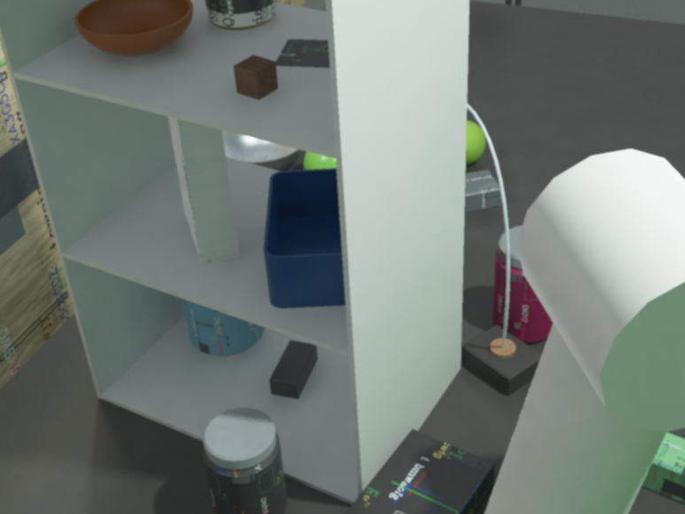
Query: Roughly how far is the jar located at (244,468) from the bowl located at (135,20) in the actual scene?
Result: roughly 16.9 inches
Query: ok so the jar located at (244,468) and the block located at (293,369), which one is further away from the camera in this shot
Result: The block.
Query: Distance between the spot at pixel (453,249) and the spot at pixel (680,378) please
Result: The distance is about 22.0 inches.
